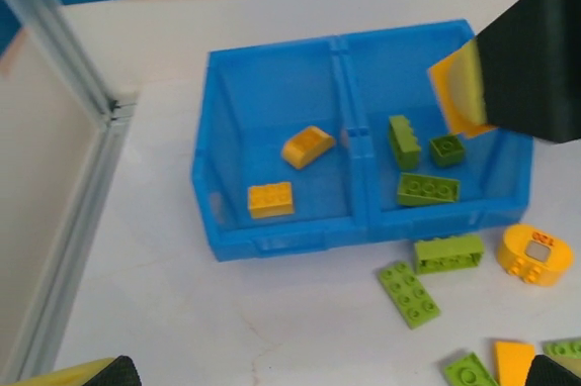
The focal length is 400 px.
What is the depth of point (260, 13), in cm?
56.2
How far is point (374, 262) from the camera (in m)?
0.413
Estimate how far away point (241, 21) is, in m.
0.569
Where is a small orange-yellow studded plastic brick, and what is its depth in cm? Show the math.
Location: (270, 199)
Edge pixels: (248, 203), (292, 197)
Size in pixels = √((292 − 248)² + (203 − 197)²) = 44 px
Physical size ≈ 4.8 cm
Distance = focal length × physical size ÷ size in pixels = 400 × 4.8 ÷ 44 = 43.6 cm
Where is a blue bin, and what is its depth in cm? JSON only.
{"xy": [338, 83], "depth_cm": 41.1}
